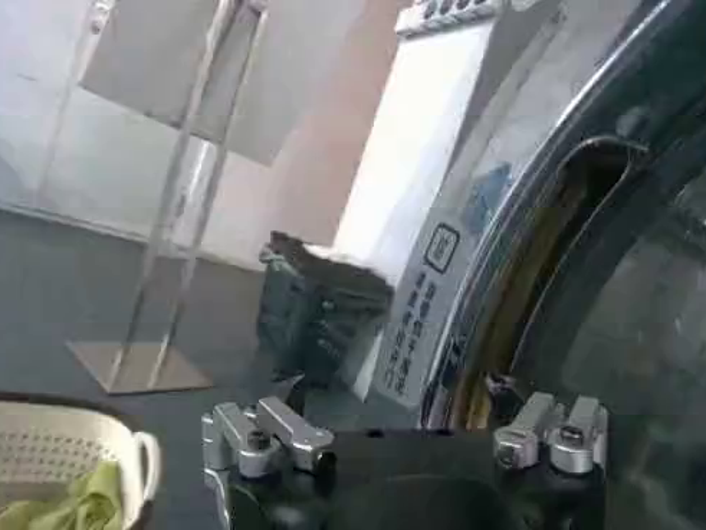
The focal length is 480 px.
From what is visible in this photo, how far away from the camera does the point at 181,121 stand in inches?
50.91

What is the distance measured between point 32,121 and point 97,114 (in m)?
0.301

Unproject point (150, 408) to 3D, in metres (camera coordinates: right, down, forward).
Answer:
(-0.472, 0.334, 1.128)

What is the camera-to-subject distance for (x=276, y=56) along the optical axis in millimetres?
1394

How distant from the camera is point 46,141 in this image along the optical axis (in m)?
2.588

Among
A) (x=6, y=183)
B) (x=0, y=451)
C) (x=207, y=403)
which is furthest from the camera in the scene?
(x=6, y=183)

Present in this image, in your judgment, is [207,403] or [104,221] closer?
[207,403]

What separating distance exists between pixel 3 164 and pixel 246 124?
183.5 cm

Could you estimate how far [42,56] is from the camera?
2.500 metres

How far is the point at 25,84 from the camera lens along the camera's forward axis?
2491 mm

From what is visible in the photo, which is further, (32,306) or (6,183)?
(6,183)

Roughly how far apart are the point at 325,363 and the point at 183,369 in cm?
42.8

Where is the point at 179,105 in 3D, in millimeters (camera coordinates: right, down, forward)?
(-457, -418, 1288)

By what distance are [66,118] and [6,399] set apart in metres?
2.440

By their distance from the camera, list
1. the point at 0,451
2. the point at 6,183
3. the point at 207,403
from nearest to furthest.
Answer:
1. the point at 0,451
2. the point at 207,403
3. the point at 6,183

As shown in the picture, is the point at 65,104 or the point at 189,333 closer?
the point at 189,333

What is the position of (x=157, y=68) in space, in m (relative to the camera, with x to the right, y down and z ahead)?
(-0.492, -0.494, 1.234)

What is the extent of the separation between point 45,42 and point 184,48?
5.785 ft

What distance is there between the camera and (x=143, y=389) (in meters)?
1.199

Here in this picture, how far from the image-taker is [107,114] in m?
2.701

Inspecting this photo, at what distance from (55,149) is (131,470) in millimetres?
2533

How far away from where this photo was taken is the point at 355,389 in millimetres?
1570

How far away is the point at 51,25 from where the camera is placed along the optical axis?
2485 millimetres
